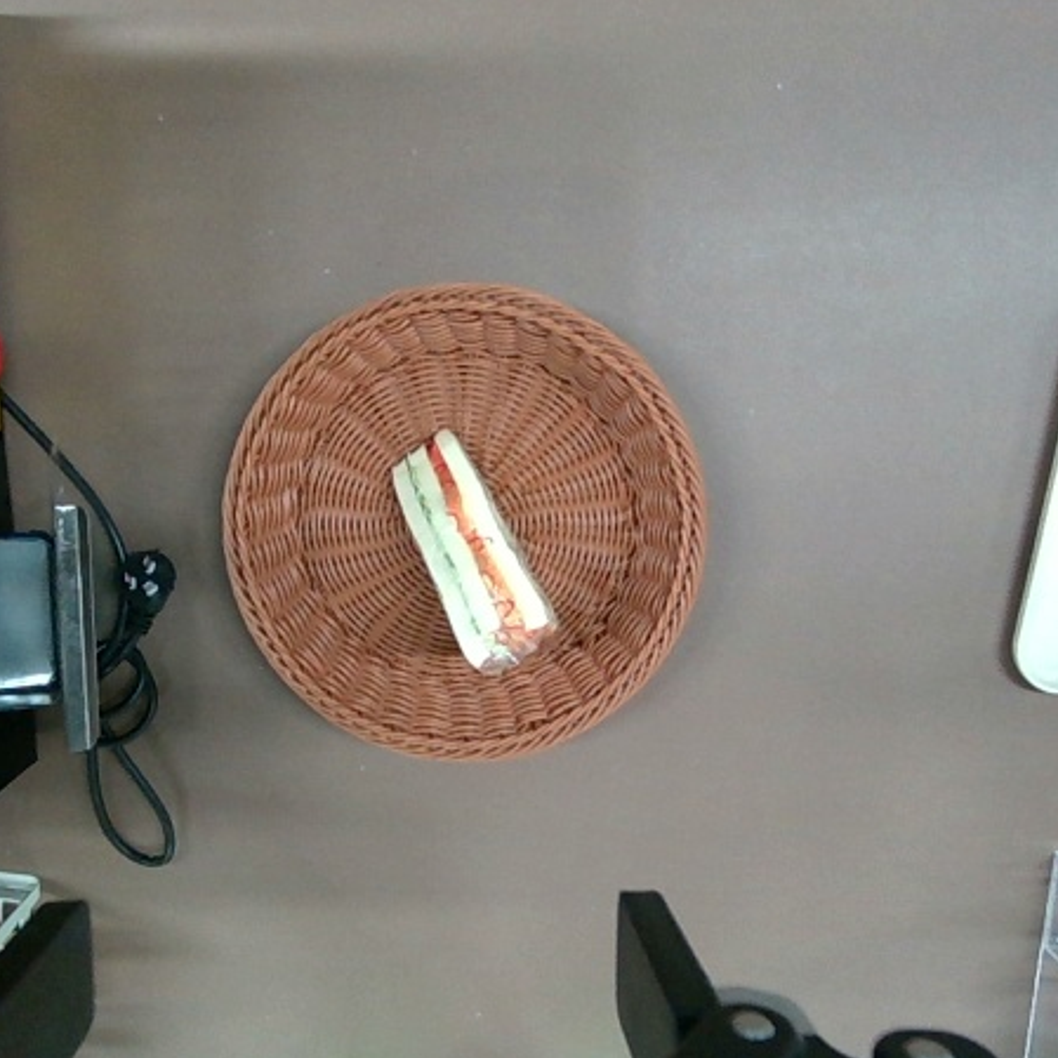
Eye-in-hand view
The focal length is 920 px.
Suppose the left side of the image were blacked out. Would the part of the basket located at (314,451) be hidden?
Yes

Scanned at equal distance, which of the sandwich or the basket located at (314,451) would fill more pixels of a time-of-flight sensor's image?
The basket

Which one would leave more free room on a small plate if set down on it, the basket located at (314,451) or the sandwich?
The sandwich

